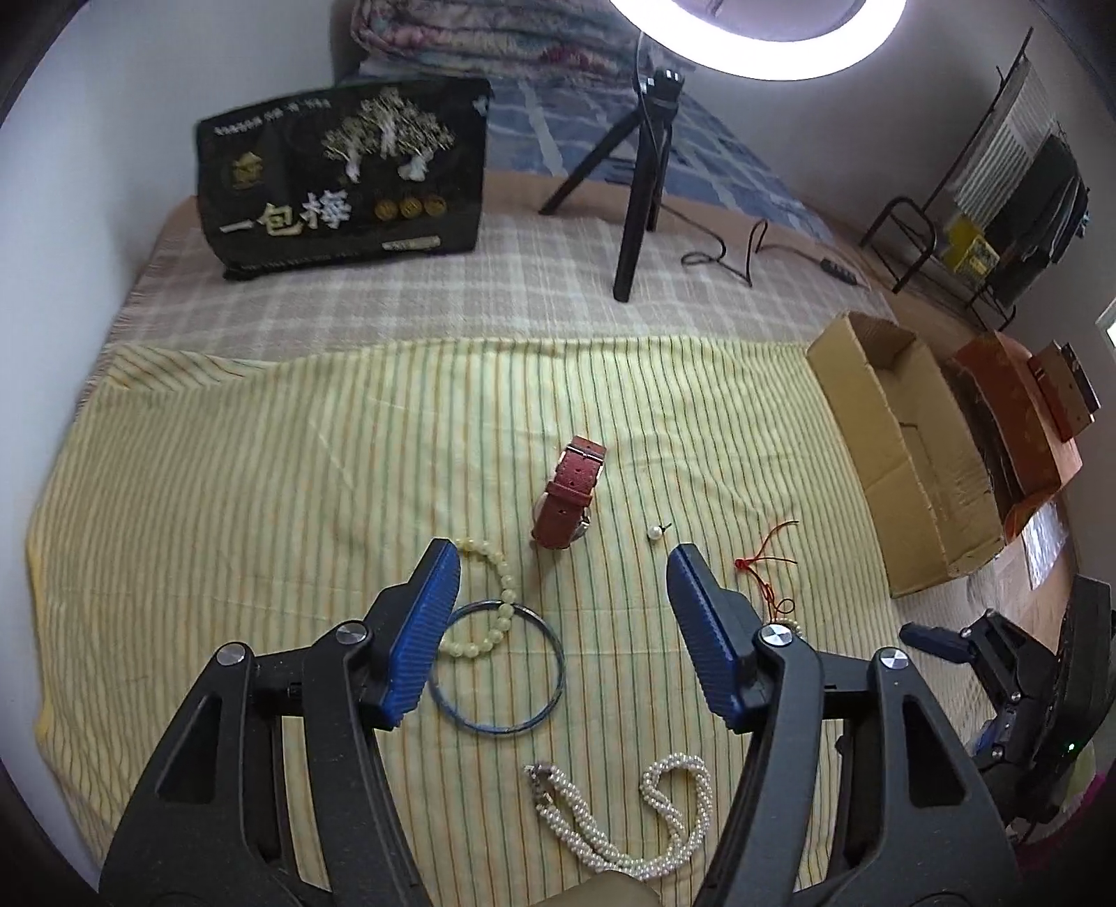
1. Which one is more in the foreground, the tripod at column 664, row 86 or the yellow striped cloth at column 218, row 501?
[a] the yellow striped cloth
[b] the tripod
[a]
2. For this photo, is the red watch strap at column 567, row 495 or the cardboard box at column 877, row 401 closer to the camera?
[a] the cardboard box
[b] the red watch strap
[b]
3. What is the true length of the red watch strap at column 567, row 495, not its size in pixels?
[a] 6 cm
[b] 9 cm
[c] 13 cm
[a]
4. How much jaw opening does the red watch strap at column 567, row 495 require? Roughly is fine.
2 cm
